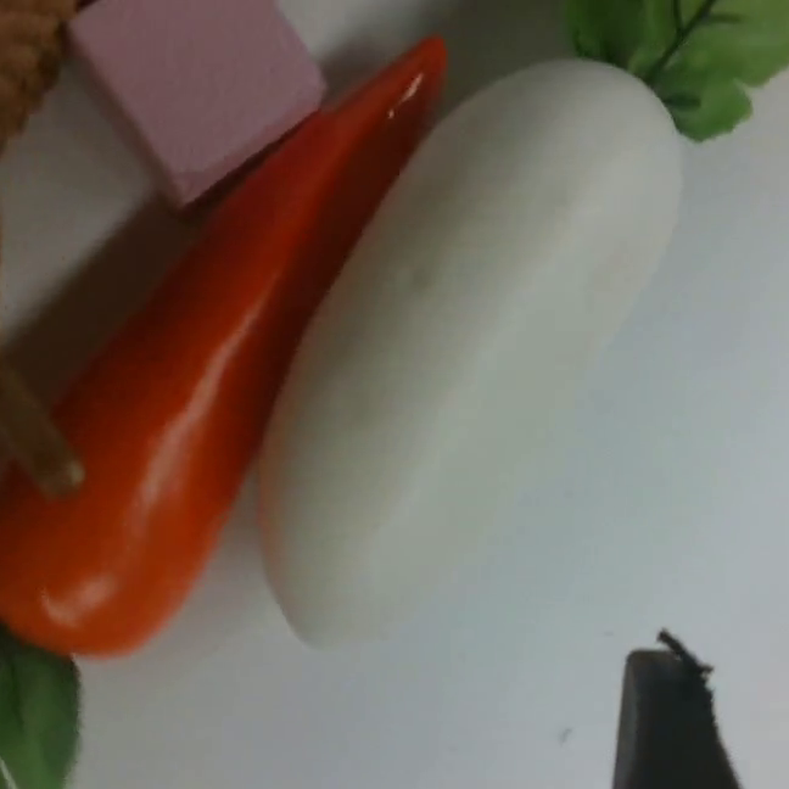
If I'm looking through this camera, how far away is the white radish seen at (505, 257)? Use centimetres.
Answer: 19.1 cm
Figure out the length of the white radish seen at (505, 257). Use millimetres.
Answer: 118 mm
